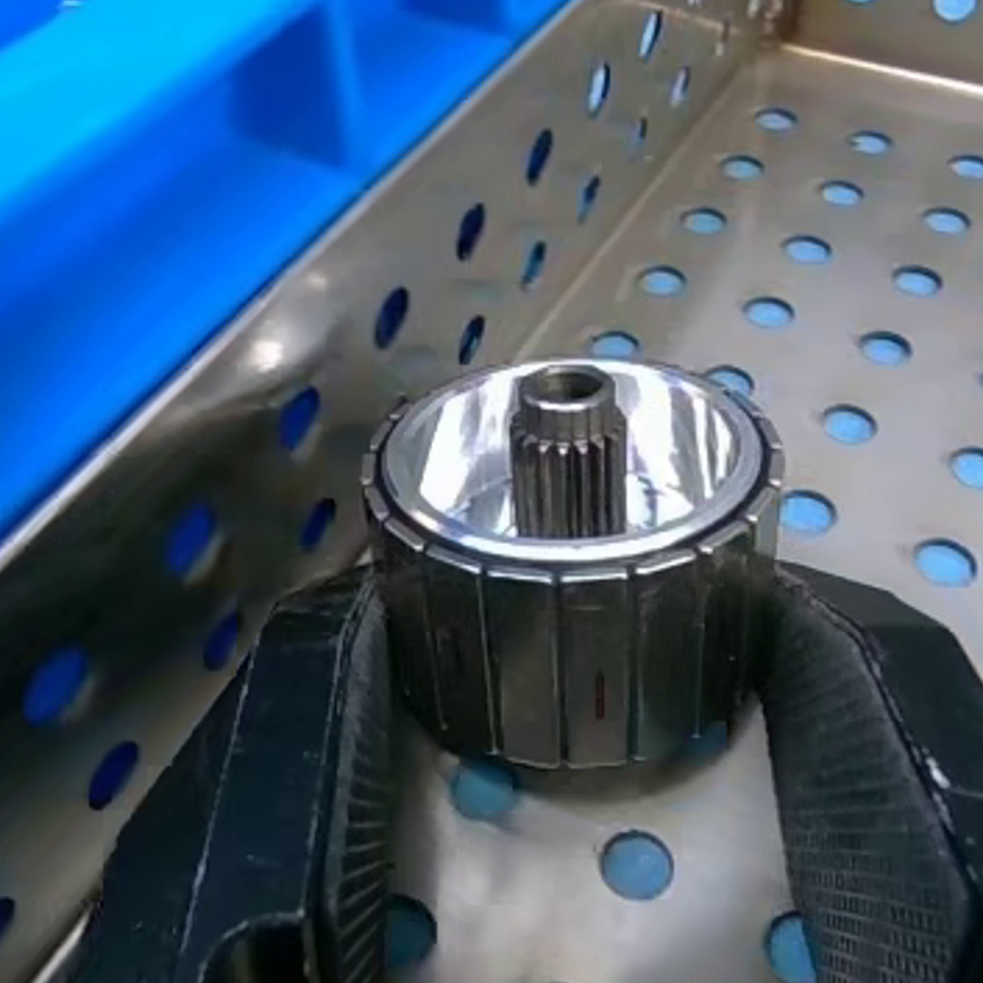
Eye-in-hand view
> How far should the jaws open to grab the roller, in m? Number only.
0.031
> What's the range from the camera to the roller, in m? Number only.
0.084
